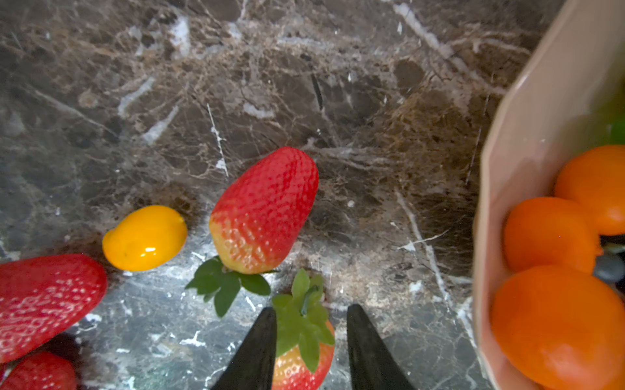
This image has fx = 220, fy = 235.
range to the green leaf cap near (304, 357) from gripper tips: 1.2 inches
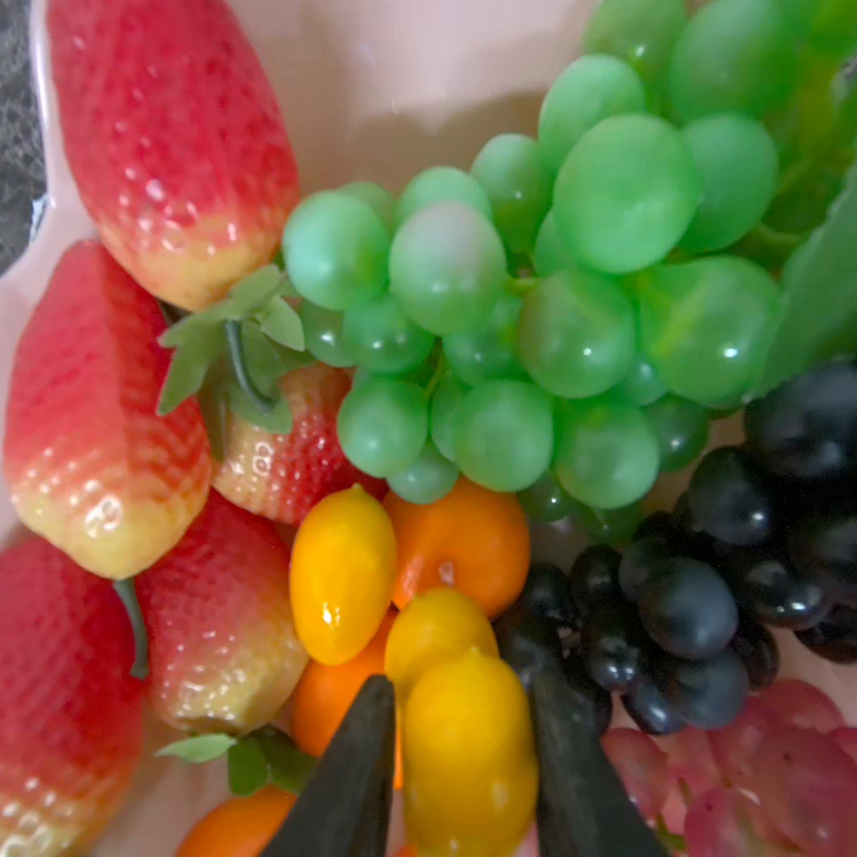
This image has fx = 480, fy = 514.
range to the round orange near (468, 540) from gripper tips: 1.3 inches
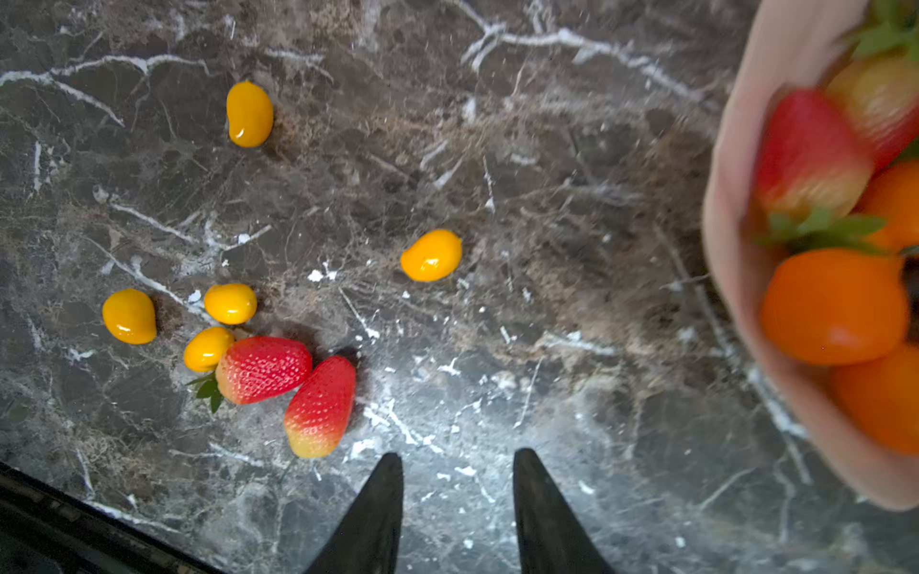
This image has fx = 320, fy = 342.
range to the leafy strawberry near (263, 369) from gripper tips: 6.5 inches
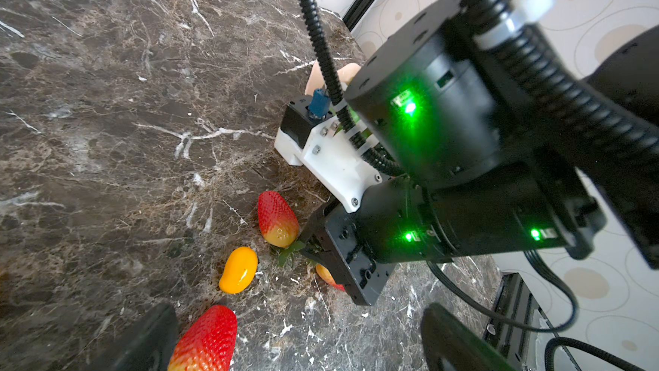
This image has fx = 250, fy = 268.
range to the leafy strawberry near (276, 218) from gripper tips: 6.1 inches
